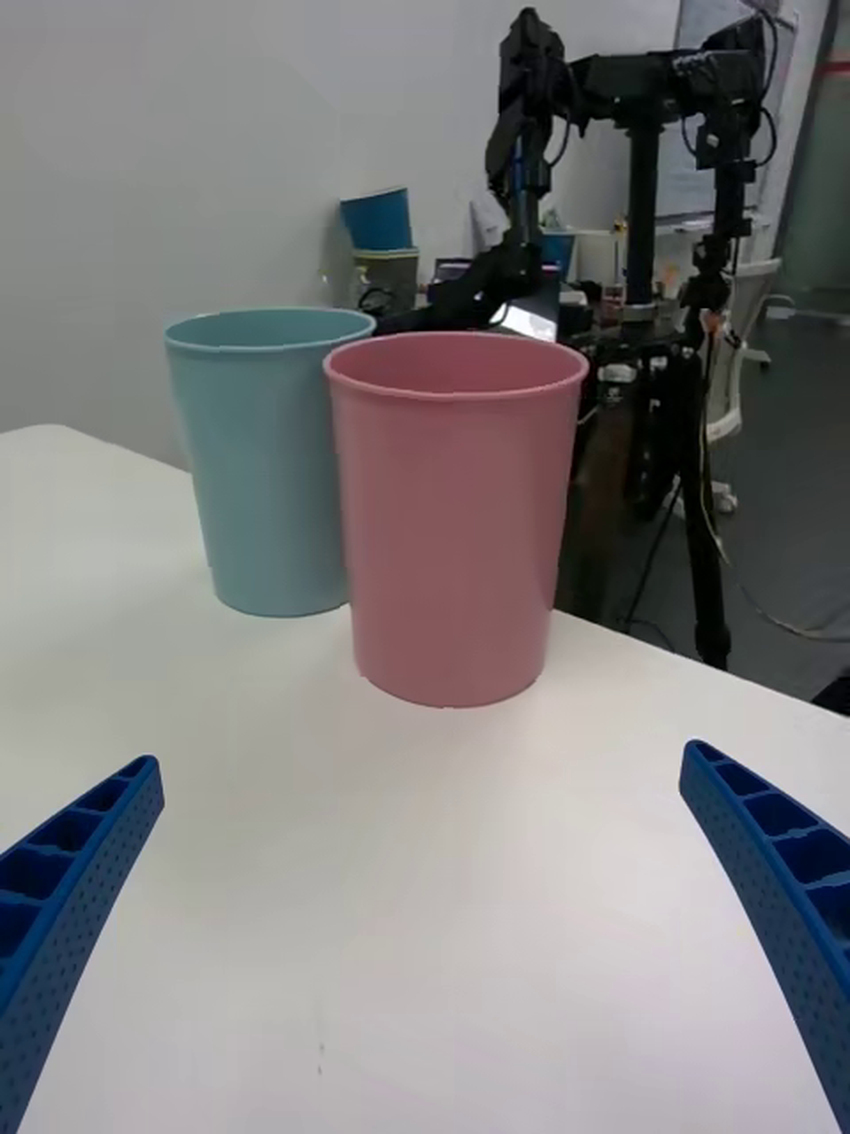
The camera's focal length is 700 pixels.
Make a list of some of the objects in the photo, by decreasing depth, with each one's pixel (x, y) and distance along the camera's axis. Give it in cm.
blue cup: [558, 247]; 267.0 cm
blue cup: [379, 220]; 193.4 cm
light blue plastic cup: [250, 387]; 48.1 cm
pink plastic cup: [455, 449]; 38.1 cm

